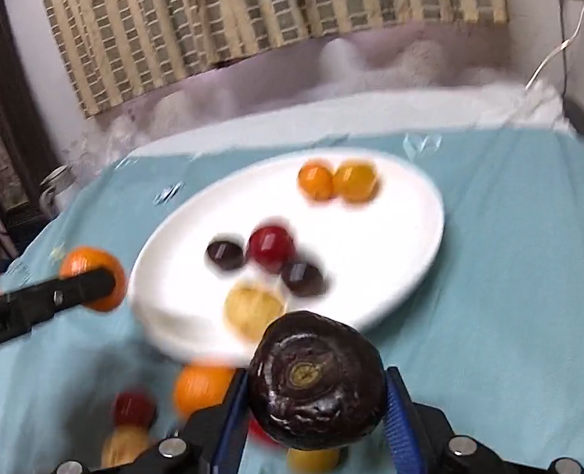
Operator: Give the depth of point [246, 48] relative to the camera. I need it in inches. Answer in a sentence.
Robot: Relative to the camera, point [246, 48] sits at a depth of 34.6 in.
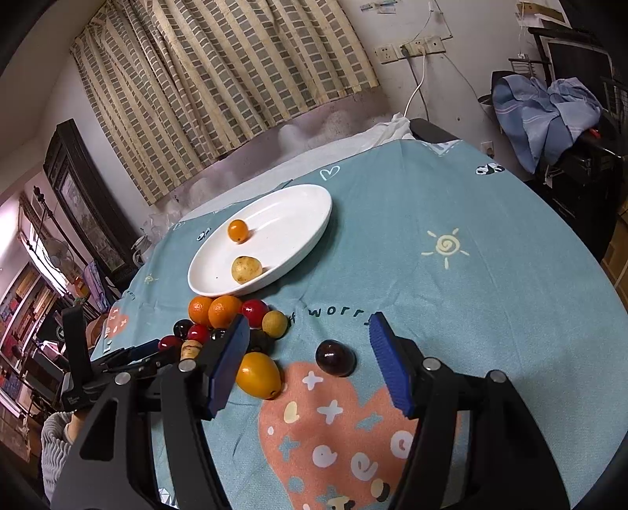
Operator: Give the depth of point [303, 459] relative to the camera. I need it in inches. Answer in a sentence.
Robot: Relative to the camera, point [303, 459] sits at a depth of 4.9 in.
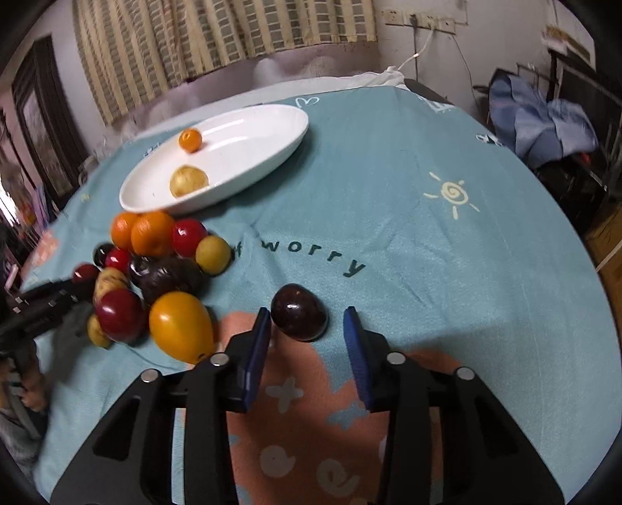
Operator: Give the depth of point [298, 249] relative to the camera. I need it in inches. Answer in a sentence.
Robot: Relative to the camera, point [298, 249] sits at a depth of 6.3 in.
